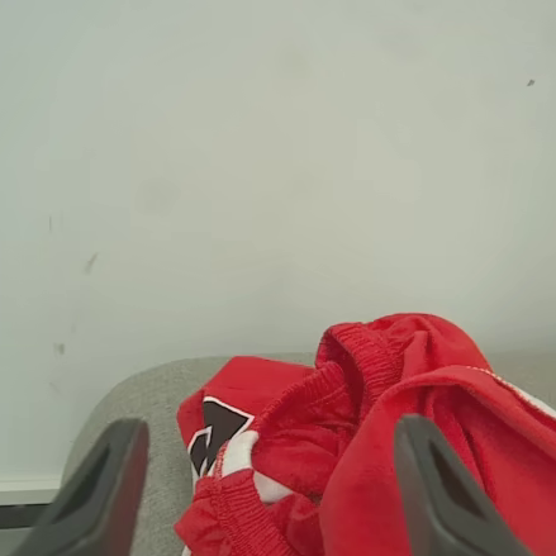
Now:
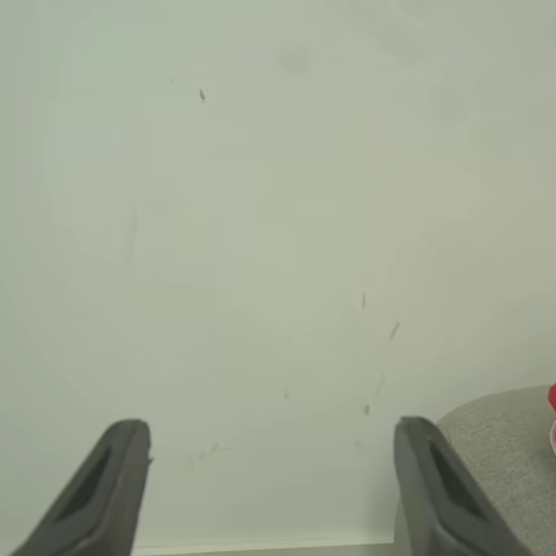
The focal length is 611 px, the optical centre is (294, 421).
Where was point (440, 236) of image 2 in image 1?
[139, 152]
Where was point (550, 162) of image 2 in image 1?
[275, 82]
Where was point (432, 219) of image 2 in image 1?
[129, 129]
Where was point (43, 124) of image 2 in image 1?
out of view
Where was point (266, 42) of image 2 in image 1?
out of view
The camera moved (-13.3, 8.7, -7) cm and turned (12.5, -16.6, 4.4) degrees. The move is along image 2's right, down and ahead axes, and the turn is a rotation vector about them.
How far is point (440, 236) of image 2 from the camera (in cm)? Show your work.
Same point in image 1: (139, 152)
Lens distortion: small
Without the rotation = (139, 152) rotated by (-12.5, 16.6, -4.4) degrees = (310, 311)
Parallax in x = 310 − 440 = -130 px
Pixels from centre = 310 − 294 = 16 px
Depth = (focal length × move right − pixels from centre × move ahead) ÷ parallax = (611 × (-13.3) − 16 × (-7)) ÷ (-130) = (-8126.3 − (-112)) ÷ (-130) = -8014.3 ÷ (-130) = 61.6 cm
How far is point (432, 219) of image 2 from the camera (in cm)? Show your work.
Same point in image 1: (129, 129)
Lens distortion: small
Without the rotation = (129, 129) rotated by (-12.5, 16.6, -4.4) degrees = (301, 293)
Parallax in x = 301 − 432 = -131 px
Pixels from centre = 301 − 294 = 7 px
Depth = (focal length × move right − pixels from centre × move ahead) ÷ parallax = (611 × (-13.3) − 7 × (-7)) ÷ (-131) = (-8126.3 − (-49)) ÷ (-131) = -8077.3 ÷ (-131) = 61.7 cm
